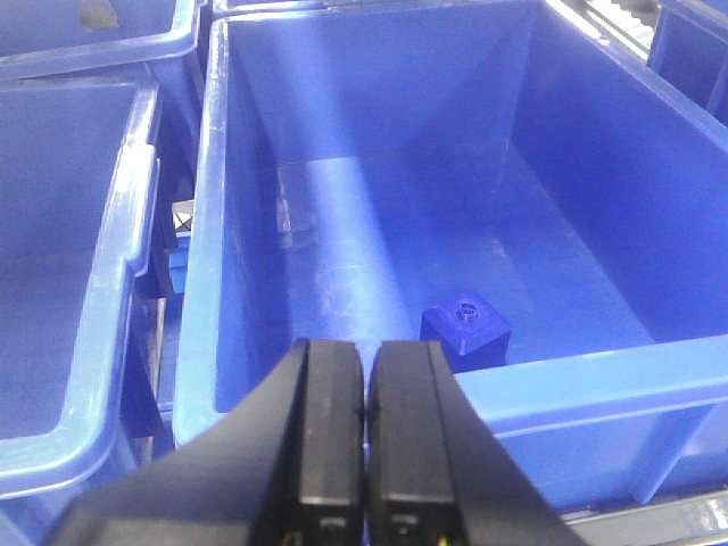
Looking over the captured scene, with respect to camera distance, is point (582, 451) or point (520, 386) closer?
point (520, 386)

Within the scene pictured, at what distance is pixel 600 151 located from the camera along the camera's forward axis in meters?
0.505

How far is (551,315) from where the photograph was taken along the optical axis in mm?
476

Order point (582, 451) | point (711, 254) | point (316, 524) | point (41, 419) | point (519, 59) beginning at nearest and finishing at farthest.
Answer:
point (316, 524) → point (582, 451) → point (711, 254) → point (41, 419) → point (519, 59)

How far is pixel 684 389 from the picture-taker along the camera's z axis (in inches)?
9.46

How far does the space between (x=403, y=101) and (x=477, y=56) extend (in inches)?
3.65

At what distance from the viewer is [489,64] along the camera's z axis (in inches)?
24.88

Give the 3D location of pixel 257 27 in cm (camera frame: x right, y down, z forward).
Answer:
(-9.4, -22.3, 56.8)

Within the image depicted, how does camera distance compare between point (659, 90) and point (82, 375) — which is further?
point (659, 90)

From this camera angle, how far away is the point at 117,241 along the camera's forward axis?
0.315 metres

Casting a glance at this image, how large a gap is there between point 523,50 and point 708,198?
0.304 metres

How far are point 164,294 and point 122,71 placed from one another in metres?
0.194

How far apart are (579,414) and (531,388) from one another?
0.021 meters

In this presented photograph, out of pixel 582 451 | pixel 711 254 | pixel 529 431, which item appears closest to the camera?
pixel 529 431

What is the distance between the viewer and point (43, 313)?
1.644 feet

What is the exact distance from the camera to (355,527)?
0.079m

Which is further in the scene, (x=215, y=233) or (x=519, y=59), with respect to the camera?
(x=519, y=59)

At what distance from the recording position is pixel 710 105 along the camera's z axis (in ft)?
1.813

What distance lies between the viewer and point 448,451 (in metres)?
0.081

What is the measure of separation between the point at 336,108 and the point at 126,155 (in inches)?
11.71

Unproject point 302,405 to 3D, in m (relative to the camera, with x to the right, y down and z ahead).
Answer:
(-0.009, 0.027, 0.099)

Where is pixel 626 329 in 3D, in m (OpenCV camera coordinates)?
(0.221, 0.063, 0.461)

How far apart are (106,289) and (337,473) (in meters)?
0.238
